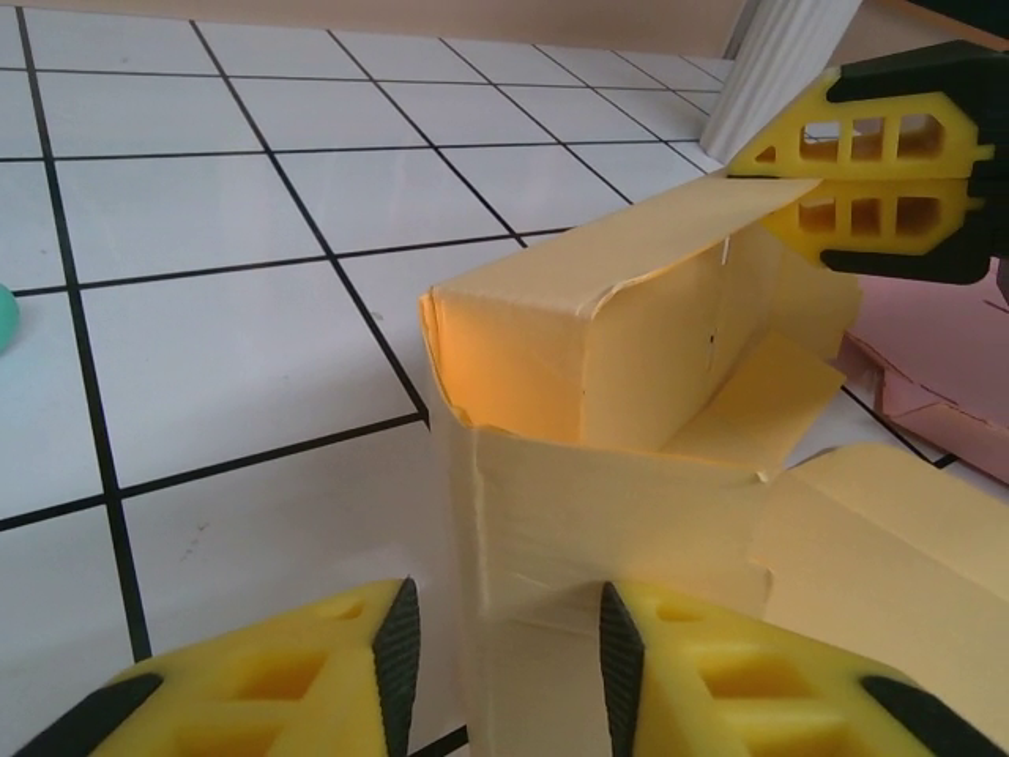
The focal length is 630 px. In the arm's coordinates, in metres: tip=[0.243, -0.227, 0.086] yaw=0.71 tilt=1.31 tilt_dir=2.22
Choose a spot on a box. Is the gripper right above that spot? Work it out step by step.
Box: pixel (632, 363)
Where the gripper would land: (510, 609)
Gap right in the image ≈ 0.051 m
Gap up in the image ≈ 0.112 m
Image right, in the arm's axes = (cos(yaw), sin(yaw)) = (cos(0.71), sin(0.71)) = (0.758, 0.652)
Image up, in the arm's axes = (-sin(yaw), cos(yaw)) = (-0.652, 0.758)
Move = gap right * image right + gap up * image up = 0.051 * (0.758, 0.652) + 0.112 * (-0.652, 0.758) = (-0.034, 0.118) m
Target = tip + move = (0.243, -0.227) + (-0.034, 0.118) = (0.209, -0.109) m
Length of the move = sqrt((-0.034)^2 + 0.118^2) = 0.123 m
Lined up (within 0.02 m)? 0.123 >= 0.02, so no
